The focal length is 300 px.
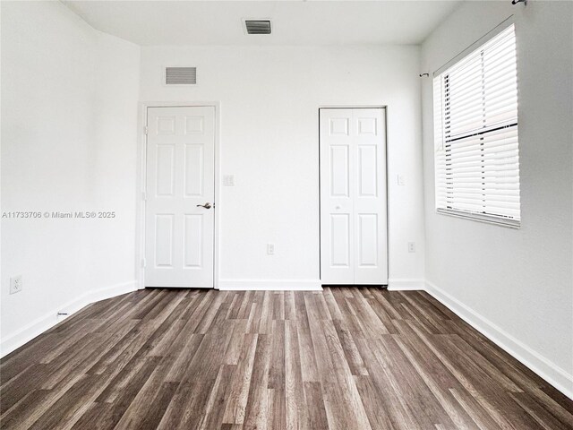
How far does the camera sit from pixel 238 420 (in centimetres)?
140

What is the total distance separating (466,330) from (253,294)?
1.97 metres

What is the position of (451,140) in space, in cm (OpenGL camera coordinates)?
(157, 71, -287)

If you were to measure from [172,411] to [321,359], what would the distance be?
2.97 ft

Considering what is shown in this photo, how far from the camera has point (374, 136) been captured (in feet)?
11.2

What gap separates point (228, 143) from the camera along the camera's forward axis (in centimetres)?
340

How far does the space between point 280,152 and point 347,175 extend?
0.80 meters

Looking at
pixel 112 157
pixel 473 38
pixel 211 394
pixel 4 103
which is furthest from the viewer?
pixel 112 157

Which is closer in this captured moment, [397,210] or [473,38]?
[473,38]

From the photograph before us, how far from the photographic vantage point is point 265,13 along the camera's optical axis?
277cm

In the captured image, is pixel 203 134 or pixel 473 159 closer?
pixel 473 159

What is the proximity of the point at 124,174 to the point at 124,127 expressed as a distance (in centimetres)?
50

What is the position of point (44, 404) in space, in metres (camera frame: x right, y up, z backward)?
(-1.22, -0.95, -1.52)

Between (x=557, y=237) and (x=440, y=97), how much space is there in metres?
1.90

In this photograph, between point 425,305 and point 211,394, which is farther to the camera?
point 425,305

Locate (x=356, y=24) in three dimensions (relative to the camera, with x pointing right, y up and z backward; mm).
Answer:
(685, 1856, -2945)

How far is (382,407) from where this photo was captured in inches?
58.9

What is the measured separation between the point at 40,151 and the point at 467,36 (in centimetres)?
361

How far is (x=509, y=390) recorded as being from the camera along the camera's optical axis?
1626 millimetres

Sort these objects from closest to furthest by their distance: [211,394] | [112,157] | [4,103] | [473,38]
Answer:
[211,394], [4,103], [473,38], [112,157]

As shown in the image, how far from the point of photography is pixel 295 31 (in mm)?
3064

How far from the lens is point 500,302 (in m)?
2.17

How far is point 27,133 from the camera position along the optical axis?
2.24m
